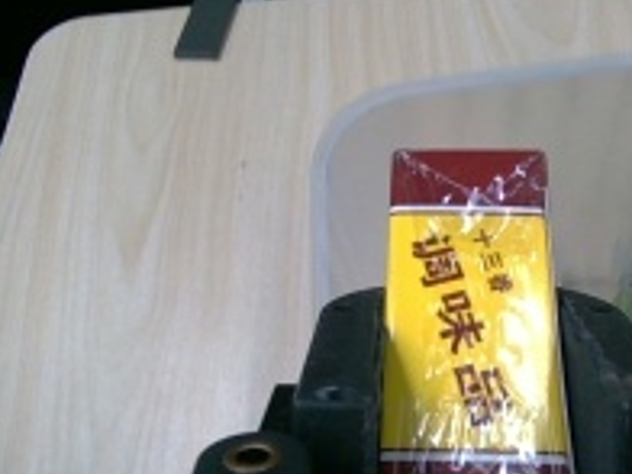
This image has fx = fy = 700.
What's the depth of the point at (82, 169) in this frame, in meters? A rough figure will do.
0.31 m.

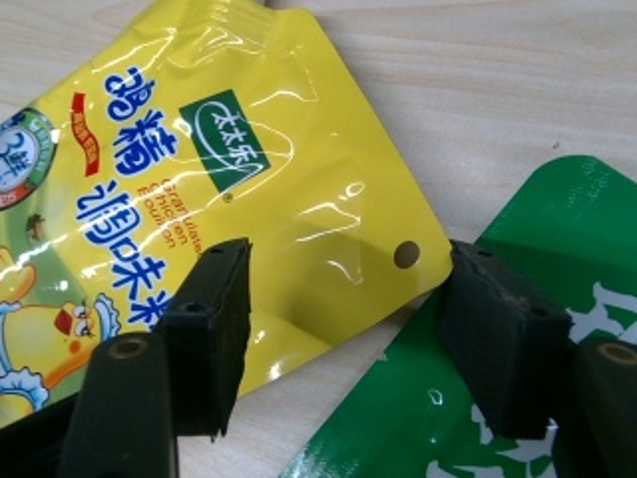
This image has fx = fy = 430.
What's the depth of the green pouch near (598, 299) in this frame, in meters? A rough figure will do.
0.10 m.

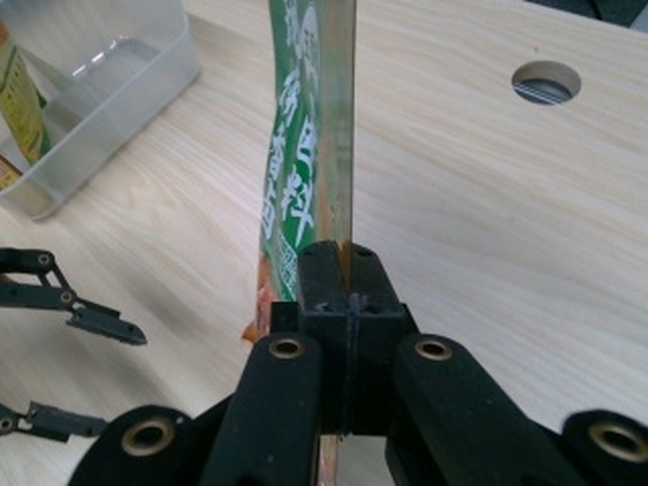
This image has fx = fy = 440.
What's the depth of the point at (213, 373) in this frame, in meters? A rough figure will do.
0.27 m.

